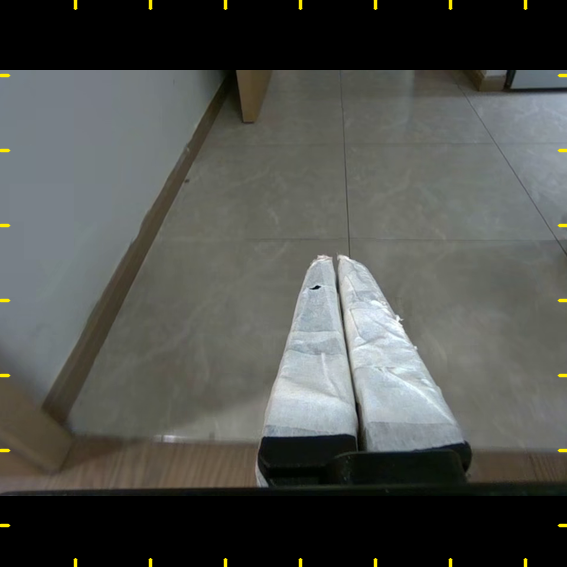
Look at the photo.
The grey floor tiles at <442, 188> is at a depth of 1.31 meters.
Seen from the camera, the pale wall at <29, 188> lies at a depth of 0.72 meters.
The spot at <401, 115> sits 1.74 meters from the camera.
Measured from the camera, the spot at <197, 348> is 0.91 meters away.
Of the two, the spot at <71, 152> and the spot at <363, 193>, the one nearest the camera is the spot at <71, 152>.
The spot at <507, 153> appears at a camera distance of 1.45 meters.
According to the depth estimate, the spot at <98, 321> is 0.92 meters from the camera.
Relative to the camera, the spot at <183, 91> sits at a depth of 1.47 meters.
